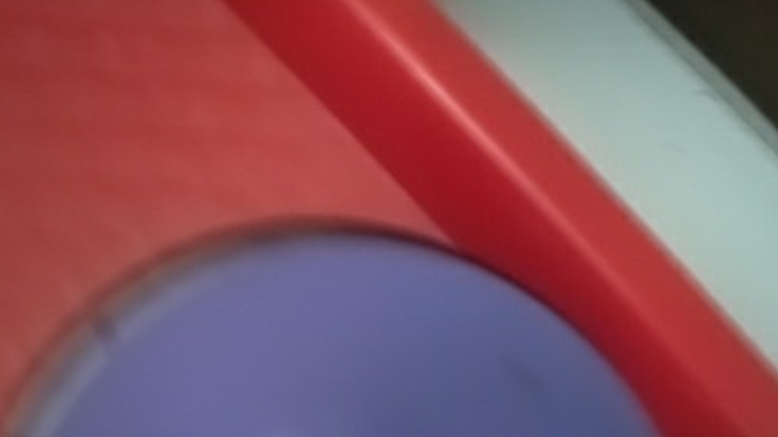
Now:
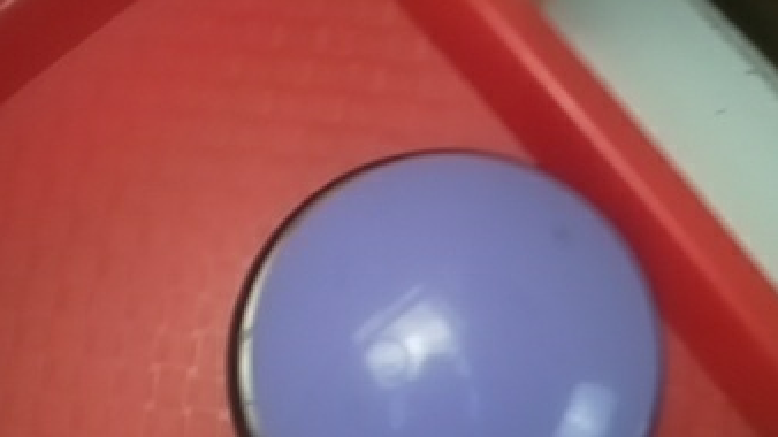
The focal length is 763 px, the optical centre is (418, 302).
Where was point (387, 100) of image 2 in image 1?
[213, 141]
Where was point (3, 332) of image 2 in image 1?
out of view
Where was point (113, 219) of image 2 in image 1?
out of view
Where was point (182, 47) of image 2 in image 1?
out of view
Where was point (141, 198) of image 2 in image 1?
out of view
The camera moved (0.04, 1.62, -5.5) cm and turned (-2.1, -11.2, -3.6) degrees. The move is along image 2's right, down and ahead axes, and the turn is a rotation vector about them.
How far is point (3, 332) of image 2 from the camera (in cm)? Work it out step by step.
In image 1: out of view, so can't triangulate
Depth by eye ≈ 15.9 cm
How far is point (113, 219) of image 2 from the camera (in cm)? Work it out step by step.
In image 1: out of view, so can't triangulate
Depth by eye ≈ 16.3 cm
